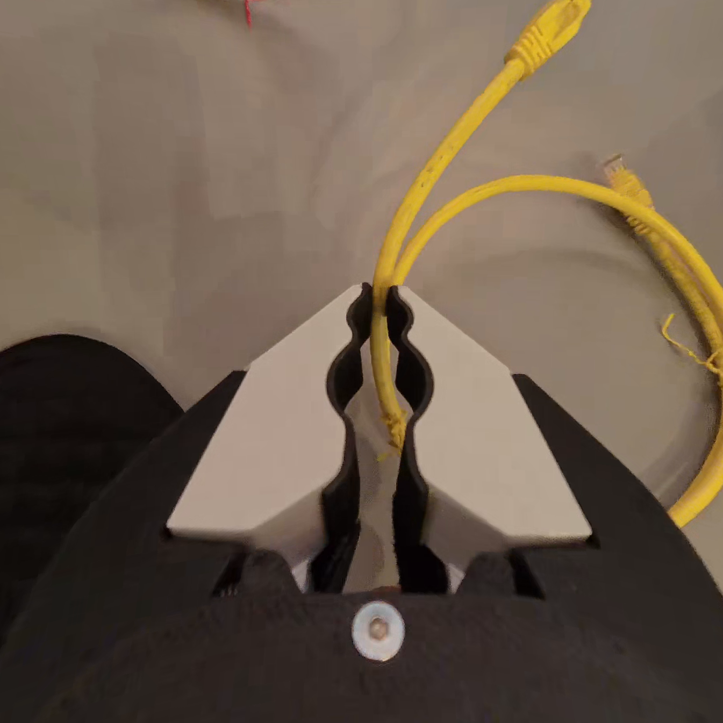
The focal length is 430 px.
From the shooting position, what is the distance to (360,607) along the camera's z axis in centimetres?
5.4

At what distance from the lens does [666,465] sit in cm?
17.6

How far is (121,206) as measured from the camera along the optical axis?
212 mm

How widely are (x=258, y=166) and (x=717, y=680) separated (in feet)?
0.75

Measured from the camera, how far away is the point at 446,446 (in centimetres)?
7.9

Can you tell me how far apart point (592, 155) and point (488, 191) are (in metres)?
0.09

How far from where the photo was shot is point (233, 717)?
4.6 cm

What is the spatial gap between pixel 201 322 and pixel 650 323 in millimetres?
201

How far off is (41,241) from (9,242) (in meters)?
0.01

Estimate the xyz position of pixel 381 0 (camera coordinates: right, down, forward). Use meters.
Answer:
(0.012, -0.202, 0.226)

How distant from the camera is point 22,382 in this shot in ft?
0.59

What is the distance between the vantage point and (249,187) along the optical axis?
0.21m

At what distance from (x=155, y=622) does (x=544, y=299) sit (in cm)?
18.4

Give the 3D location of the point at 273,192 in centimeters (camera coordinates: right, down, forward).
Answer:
(-4.3, -8.4, 20.9)

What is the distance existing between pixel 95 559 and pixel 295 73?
0.24m

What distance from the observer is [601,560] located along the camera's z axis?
2.44 inches

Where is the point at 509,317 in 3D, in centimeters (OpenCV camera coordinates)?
(6.7, -2.1, 19.1)

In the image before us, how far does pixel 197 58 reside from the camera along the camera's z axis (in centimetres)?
22.6
